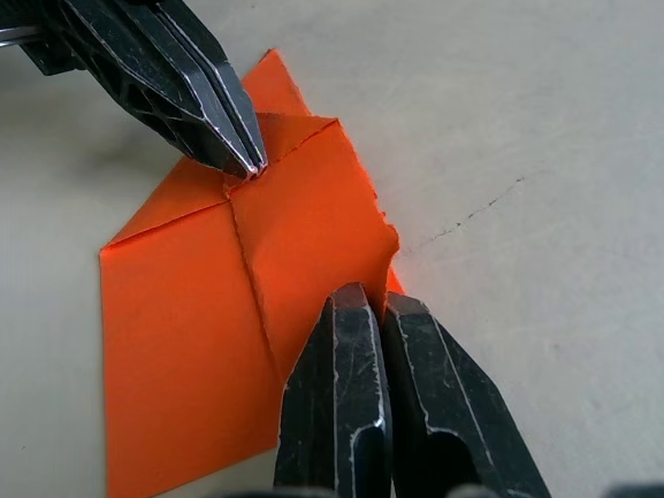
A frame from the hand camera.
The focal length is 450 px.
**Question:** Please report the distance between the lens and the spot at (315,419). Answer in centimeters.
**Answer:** About 6.0 centimeters from the camera.

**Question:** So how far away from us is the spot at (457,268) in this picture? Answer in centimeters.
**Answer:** The depth is 11.2 centimeters.

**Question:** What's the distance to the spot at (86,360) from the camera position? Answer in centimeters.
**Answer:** Somewhere near 12.0 centimeters.

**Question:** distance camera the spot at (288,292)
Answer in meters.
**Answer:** Approximately 0.108 meters.

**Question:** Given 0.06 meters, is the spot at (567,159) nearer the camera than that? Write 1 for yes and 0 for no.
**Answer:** 0

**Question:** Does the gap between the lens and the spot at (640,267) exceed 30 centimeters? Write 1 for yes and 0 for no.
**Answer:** 0

